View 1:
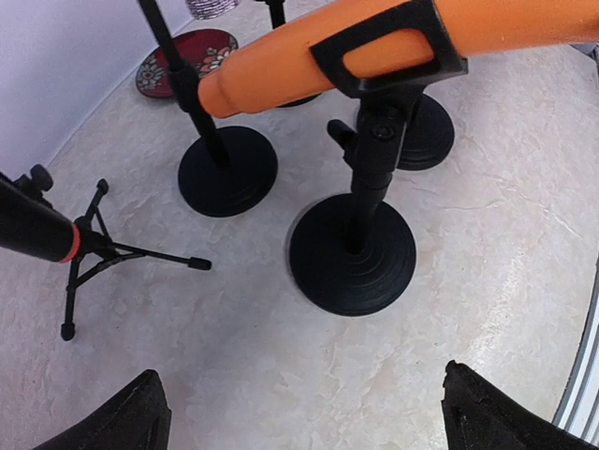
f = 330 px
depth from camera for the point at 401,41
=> Roughly 8.7 centimetres from the viewpoint.
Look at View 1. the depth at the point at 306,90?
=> I'd estimate 11.6 centimetres.
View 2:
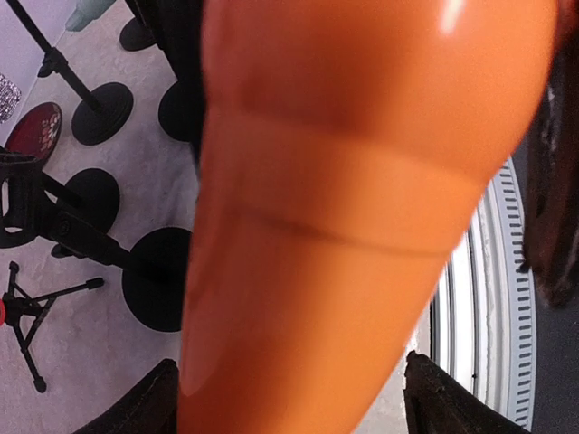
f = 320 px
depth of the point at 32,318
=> I'd estimate 32.6 centimetres.
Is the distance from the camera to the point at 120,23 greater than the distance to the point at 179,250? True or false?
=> True
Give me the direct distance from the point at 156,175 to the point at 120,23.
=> 41.4 centimetres or so.
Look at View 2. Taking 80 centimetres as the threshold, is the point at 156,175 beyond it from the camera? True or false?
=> False
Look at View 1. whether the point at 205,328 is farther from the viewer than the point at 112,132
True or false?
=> False
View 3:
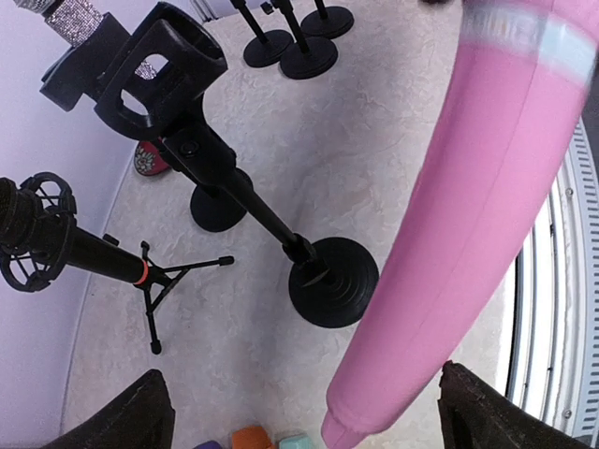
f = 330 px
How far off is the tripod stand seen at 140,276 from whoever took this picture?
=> It's 34.8 centimetres away.
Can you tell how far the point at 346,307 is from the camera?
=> It's 37.3 centimetres away.
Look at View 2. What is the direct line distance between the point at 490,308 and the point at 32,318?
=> Best guess: 57.7 centimetres.
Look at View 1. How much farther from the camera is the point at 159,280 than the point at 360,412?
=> 6.4 centimetres, approximately.
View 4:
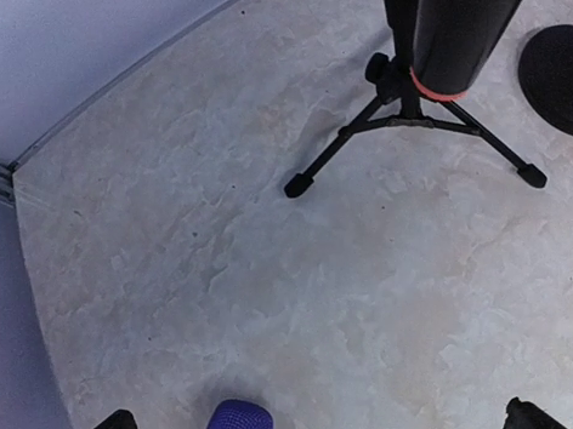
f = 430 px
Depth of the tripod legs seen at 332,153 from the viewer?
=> 30.0 centimetres.
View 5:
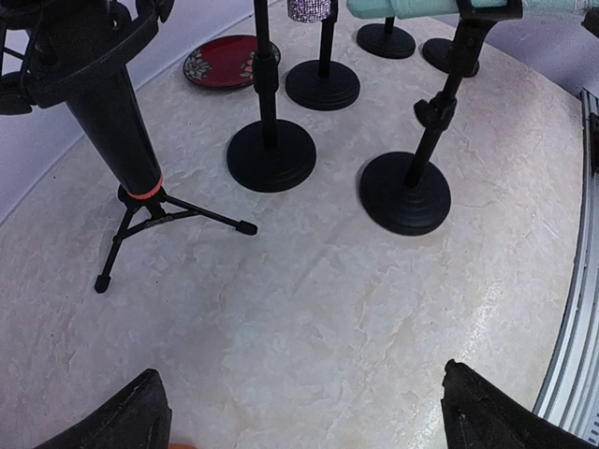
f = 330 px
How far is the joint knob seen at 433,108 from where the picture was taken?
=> Its depth is about 24.9 centimetres.
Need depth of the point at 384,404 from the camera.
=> Depth: 27.2 centimetres.
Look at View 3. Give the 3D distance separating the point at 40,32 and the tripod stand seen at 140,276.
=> Approximately 52.5 centimetres.
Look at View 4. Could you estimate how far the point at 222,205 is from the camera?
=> Close to 34.7 centimetres.
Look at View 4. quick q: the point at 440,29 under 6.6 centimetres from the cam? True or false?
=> False
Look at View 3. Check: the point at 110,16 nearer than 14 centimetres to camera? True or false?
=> False
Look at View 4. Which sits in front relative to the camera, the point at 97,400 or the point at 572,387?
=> That would be the point at 572,387.
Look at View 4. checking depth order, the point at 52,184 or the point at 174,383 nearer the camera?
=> The point at 174,383 is nearer the lens.
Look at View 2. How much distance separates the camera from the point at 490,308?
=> The depth is 29.0 centimetres.
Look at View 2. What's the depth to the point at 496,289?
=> That's 29.5 centimetres.
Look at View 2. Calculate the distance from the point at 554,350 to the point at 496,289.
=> I'd say 11.6 centimetres.
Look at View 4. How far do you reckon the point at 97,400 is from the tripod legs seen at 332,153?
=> approx 28.9 centimetres
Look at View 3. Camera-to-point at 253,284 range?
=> About 43.8 centimetres.
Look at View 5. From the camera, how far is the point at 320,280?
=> About 33.1 centimetres from the camera.
